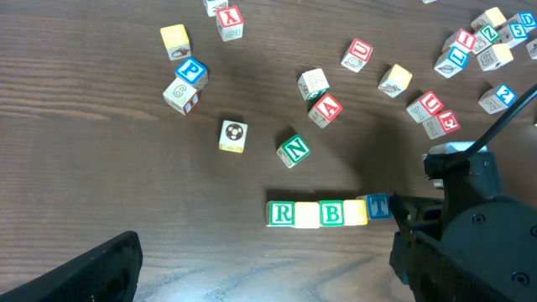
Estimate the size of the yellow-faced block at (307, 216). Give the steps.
Actual span ≈ 2.9 cm
Opposite edges: (307, 202), (307, 227)
Span in the image = 227 − 202 = 25 px
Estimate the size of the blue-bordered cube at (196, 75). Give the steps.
Actual span ≈ 3.7 cm
Opposite edges: (181, 64), (206, 82)
Span in the image = √((206 − 181)² + (82 − 64)²) = 31 px
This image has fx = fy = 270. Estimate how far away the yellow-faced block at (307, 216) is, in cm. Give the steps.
Distance from the camera = focal length × actual span / span in the image = 270 × 2.9 / 25 = 31.3 cm
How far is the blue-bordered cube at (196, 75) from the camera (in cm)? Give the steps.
Distance from the camera = focal length × actual span / span in the image = 270 × 3.7 / 31 = 32.2 cm
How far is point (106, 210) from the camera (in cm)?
31.4
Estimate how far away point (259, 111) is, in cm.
37.4
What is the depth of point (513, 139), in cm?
43.3
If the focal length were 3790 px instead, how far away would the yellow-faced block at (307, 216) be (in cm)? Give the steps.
Distance from the camera = focal length × actual span / span in the image = 3790 × 2.9 / 25 = 439.6 cm
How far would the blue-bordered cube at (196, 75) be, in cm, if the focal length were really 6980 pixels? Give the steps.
Distance from the camera = focal length × actual span / span in the image = 6980 × 3.7 / 31 = 833.1 cm
